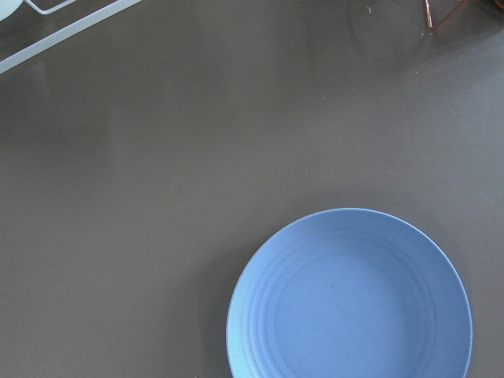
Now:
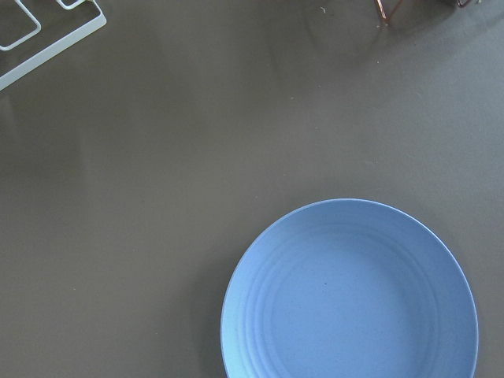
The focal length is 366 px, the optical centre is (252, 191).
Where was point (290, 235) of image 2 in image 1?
[304, 236]
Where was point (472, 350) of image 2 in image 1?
[462, 367]
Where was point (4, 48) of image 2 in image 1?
[43, 12]
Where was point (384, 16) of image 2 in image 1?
[430, 25]
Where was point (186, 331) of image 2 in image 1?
[193, 313]
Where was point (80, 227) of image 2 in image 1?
[103, 201]
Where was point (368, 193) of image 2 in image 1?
[386, 203]
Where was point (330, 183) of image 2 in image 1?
[350, 188]
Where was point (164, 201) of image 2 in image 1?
[186, 186]
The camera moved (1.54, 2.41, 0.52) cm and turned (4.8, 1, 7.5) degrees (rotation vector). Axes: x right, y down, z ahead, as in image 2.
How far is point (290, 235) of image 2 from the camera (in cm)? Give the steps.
Match in image 1: (304, 236)
Lens distortion: small
Corrected for the turn = (304, 236) rotated by (-4.8, -1, -7.5) degrees = (306, 260)
Shift in y = 260 - 235 = 25 px
Pixels from centre = 260 - 191 = 69 px
Depth = (focal length * move down - pixels from centre * move ahead) / shift = (366 * 2.41 - 69 * 0.52) / 25 = (882.06 - 35.88) / 25 = 846.18 / 25 = 33.8 cm
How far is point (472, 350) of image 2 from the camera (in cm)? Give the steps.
Match in image 1: (462, 367)
Lens distortion: small
Corrected for the turn = (462, 367) rotated by (-4.8, -1, -7.5) degrees = (486, 374)
Shift in y = 374 - 350 = 24 px
Pixels from centre = 374 - 191 = 183 px
Depth = (focal length * move down - pixels from centre * move ahead) / shift = (366 * 2.41 - 183 * 0.52) / 24 = (882.06 - 95.16) / 24 = 786.9 / 24 = 32.8 cm
